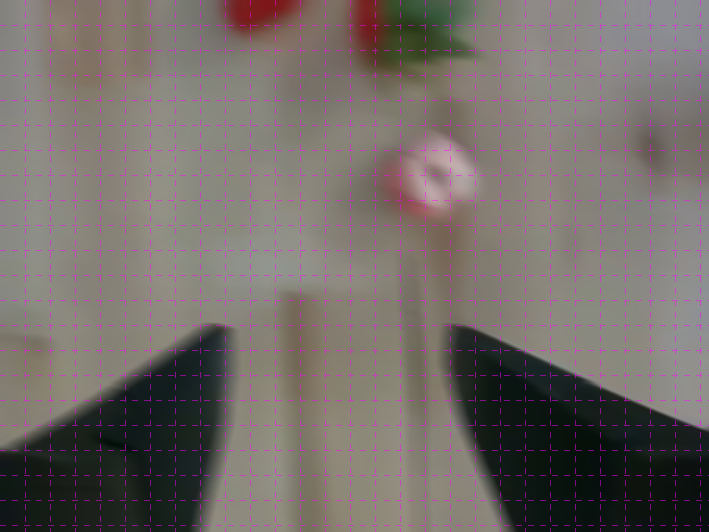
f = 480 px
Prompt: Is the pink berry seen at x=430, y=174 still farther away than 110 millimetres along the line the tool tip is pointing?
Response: No

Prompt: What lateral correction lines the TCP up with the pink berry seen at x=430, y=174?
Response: 27 millimetres right, more or less.

